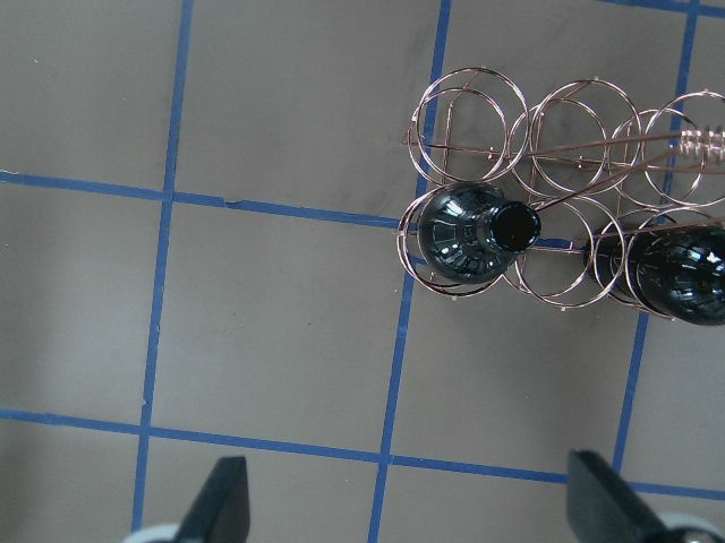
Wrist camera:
[request] Pixel (x=237, y=497) or pixel (x=292, y=225): which one is farther away from the camera?
[reply] Pixel (x=292, y=225).
[request] Let me know the depth of pixel (x=560, y=175). Roughly is fine.
[reply] 51 cm.
[request] Distance of pixel (x=597, y=76) from the lens? Roughly is fine.
[reply] 50 cm.
[request] pixel (x=605, y=240) or pixel (x=144, y=462) nearer to camera
[reply] Pixel (x=605, y=240).
[request] What is the true 3D distance from pixel (x=144, y=462) to pixel (x=237, y=497)? Roughly is fine.
[reply] 46 cm.
[request] Please tell me the depth of pixel (x=367, y=421) as seen from the camera. Roughly is fine.
[reply] 53 cm.
[request] Measure pixel (x=560, y=175) to pixel (x=605, y=240), straight line. Roughly is fine.
[reply] 8 cm.
